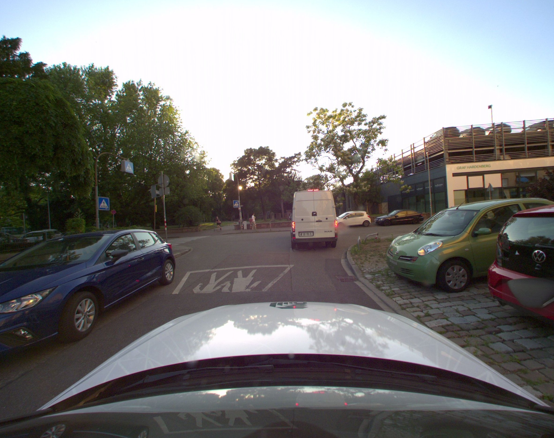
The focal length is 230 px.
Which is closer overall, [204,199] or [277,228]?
[277,228]

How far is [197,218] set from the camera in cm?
2833

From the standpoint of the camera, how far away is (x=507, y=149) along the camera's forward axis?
27.8m

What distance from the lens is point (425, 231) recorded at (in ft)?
16.5

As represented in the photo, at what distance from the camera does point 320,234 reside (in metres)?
9.39

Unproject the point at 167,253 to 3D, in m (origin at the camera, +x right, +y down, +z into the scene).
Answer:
(-2.71, 0.84, 5.73)

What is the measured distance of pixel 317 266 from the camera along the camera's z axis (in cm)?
698

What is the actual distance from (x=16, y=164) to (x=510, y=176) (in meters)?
55.4

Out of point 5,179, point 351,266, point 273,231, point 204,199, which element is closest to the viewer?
point 351,266

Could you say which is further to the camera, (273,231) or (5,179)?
(273,231)

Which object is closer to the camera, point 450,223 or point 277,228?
point 450,223

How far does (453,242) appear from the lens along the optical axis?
409cm

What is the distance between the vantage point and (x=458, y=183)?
23.6 metres

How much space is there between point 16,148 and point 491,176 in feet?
112

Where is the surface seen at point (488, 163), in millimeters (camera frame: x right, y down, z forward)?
(22422, -5745, 23175)

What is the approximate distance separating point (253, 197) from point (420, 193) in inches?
1054

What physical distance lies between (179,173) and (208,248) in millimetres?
19903

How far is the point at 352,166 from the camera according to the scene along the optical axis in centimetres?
2416

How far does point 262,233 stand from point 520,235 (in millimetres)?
19011

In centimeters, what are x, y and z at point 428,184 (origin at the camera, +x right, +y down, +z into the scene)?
(1837, -413, 2684)

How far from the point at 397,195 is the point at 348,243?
27536mm

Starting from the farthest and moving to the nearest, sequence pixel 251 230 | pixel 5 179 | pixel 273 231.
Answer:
1. pixel 251 230
2. pixel 273 231
3. pixel 5 179

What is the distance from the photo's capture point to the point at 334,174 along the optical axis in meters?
23.2
